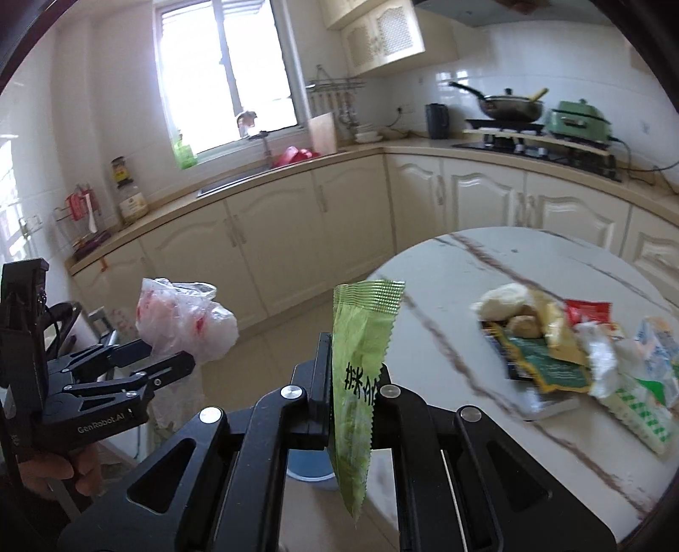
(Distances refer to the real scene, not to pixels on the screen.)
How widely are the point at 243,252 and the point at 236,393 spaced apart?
0.699 m

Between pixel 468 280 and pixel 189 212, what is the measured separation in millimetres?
1126

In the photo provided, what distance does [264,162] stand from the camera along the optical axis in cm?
161.5

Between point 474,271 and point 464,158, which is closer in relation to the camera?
point 474,271

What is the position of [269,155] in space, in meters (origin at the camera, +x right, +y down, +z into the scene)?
(-0.434, -0.763, 1.542)

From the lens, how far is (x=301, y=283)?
58.40 inches

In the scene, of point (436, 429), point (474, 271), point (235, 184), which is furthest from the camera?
point (235, 184)

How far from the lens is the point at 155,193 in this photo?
4.509 ft

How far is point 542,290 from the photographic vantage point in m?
0.305

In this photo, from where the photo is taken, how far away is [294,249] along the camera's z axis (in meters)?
1.373

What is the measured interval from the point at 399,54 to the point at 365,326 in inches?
70.40

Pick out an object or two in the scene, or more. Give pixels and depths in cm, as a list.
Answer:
- marble table (467,271): 38.4 cm
- green packet (361,364): 6.5 cm

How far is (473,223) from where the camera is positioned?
1032 mm

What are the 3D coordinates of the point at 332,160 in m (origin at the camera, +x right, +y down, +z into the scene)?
(-0.022, -0.582, 1.265)

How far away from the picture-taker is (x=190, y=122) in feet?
4.600

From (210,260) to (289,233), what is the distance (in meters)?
0.425

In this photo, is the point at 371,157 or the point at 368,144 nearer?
the point at 371,157

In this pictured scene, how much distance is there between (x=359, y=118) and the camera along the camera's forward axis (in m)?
1.815
